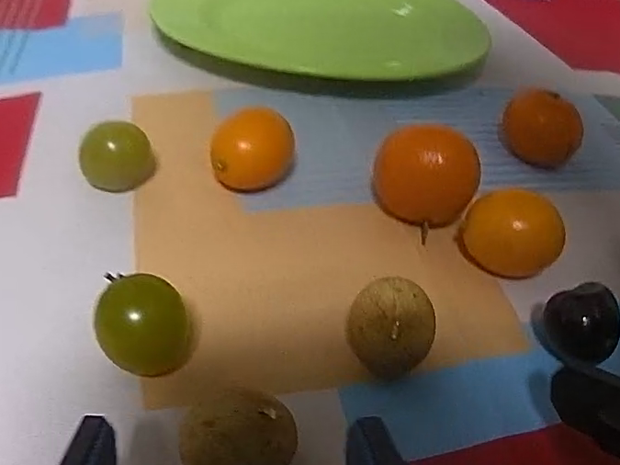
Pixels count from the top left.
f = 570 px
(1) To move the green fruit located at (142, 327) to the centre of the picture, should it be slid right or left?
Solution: right
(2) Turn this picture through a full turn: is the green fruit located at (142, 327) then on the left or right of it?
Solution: left
